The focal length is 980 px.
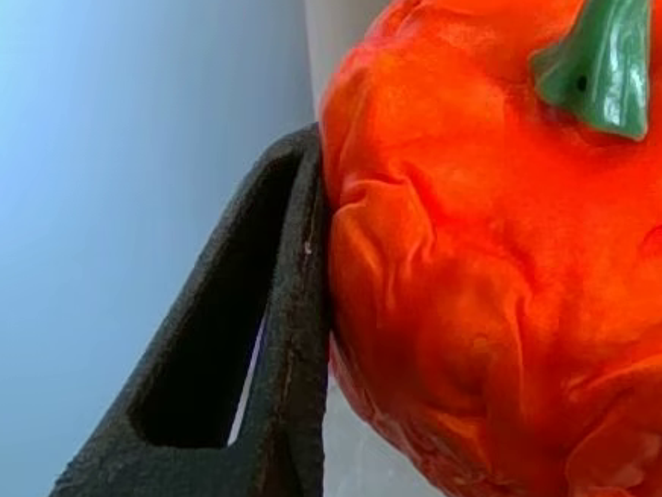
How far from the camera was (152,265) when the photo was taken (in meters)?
1.05

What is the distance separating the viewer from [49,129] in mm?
871

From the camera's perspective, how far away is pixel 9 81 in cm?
82.2

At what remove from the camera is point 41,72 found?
835 millimetres

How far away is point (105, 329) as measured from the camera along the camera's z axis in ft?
3.47

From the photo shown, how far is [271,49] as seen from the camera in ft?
3.18

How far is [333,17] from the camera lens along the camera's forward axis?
99.9cm

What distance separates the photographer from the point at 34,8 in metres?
0.80

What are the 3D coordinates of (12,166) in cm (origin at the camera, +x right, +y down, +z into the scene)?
(-25.3, -7.0, 87.2)

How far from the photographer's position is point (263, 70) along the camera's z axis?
979mm

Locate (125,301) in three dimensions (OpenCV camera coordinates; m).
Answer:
(-0.198, 0.050, 1.052)
